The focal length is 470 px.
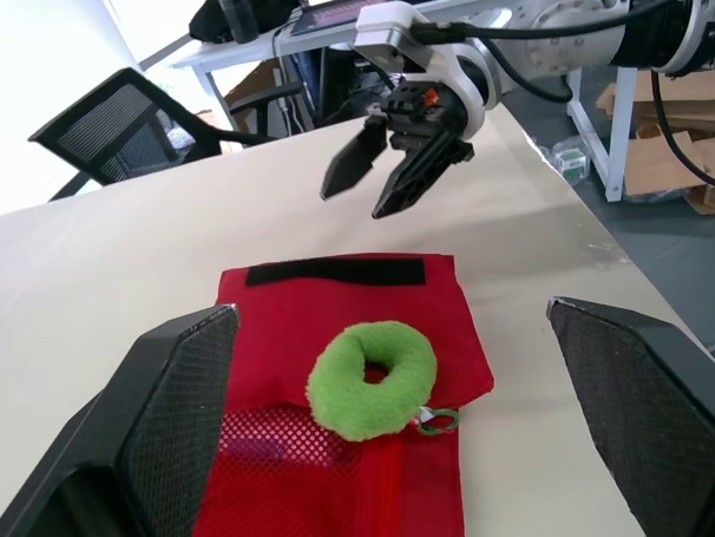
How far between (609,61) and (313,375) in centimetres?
29.0

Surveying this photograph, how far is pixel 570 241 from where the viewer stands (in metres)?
0.358

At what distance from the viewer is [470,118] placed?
0.314m

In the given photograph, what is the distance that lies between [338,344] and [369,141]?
152 millimetres

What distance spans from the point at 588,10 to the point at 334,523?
0.336 m

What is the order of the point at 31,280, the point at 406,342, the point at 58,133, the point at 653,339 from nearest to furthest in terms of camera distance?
the point at 653,339
the point at 406,342
the point at 31,280
the point at 58,133

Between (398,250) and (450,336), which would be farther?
(398,250)

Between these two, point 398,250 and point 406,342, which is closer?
point 406,342

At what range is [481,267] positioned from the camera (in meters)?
0.357

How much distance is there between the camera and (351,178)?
326mm

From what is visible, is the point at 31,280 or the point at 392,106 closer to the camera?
the point at 392,106

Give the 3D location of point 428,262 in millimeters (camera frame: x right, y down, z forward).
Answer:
(51, -4, 332)

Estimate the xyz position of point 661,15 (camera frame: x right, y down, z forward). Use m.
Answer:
(0.192, -0.160, 0.294)

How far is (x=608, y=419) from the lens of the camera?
81mm

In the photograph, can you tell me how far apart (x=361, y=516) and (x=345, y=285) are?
0.483 feet

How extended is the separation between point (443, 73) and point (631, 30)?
4.94 inches

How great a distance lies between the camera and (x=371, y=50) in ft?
0.927

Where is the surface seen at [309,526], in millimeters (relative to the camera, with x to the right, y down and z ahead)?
(-24, 129, 228)

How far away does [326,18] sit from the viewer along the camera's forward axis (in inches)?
50.26

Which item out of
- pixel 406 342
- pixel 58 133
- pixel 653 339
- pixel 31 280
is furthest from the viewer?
pixel 58 133

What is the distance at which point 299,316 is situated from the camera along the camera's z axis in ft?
1.002

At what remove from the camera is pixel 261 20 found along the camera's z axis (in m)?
1.349

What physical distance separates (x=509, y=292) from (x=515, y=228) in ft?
0.246
